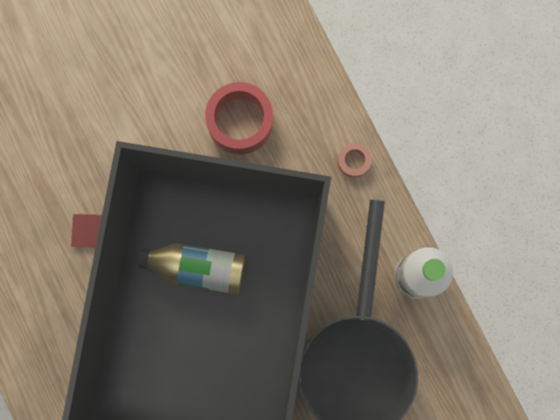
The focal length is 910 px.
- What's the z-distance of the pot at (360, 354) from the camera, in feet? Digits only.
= 4.5
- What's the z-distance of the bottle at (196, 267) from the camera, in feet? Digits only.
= 4.4
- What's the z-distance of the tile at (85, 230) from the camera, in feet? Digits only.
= 4.6
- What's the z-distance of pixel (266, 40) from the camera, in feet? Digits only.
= 4.8
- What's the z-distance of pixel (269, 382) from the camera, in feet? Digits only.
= 4.5
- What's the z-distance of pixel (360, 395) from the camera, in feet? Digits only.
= 4.5
